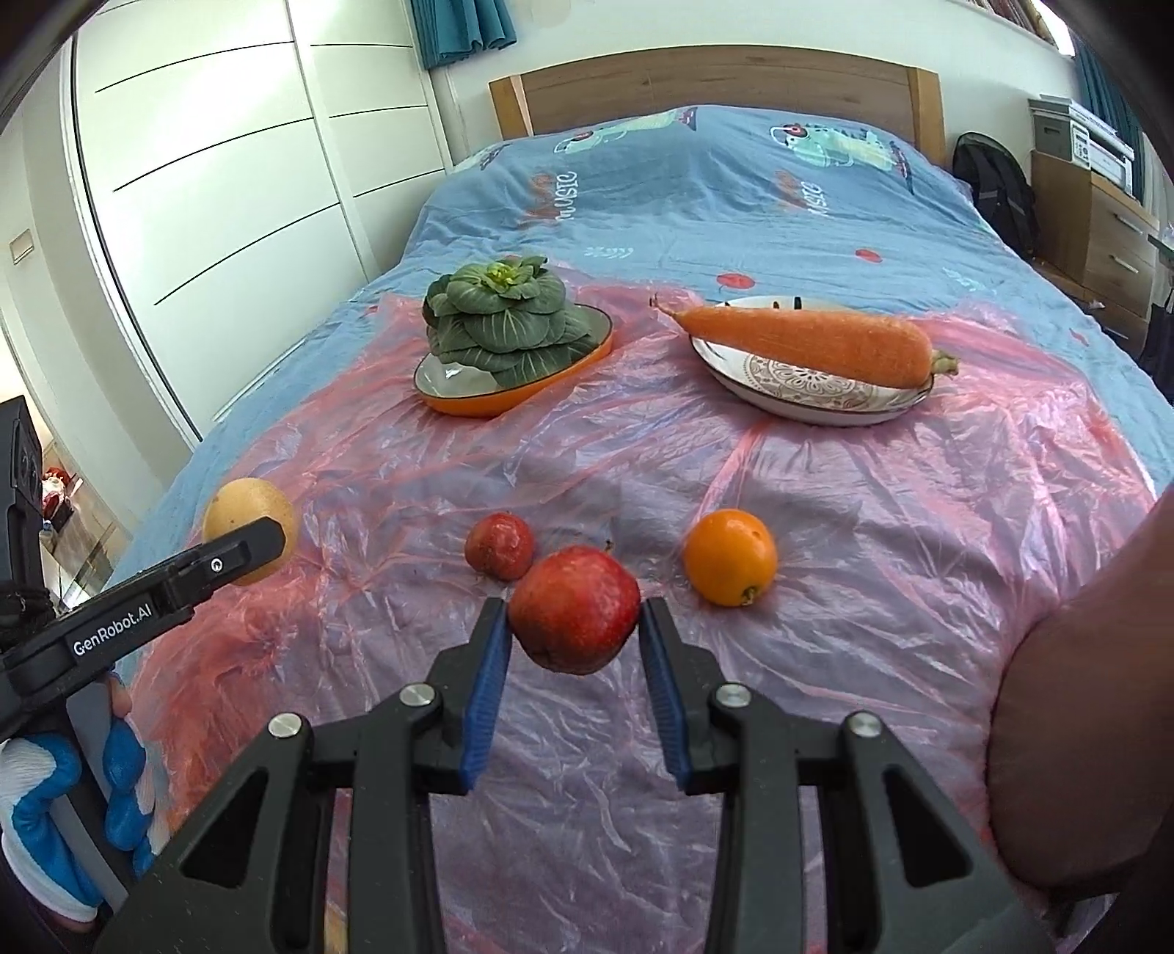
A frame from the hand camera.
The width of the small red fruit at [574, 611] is 3.4 cm.
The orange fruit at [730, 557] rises 2.2 cm from the bed.
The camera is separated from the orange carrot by 23.7 cm.
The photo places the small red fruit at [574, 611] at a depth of 10.5 cm.
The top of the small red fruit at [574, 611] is 7.7 cm above the bed.
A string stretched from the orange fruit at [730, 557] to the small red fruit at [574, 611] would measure 9.1 cm.
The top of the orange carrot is 3.6 cm above the bed.
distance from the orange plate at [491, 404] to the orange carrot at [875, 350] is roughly 26.5 cm
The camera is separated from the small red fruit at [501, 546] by 21.1 cm.
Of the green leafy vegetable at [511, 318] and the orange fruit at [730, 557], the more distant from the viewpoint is the green leafy vegetable.
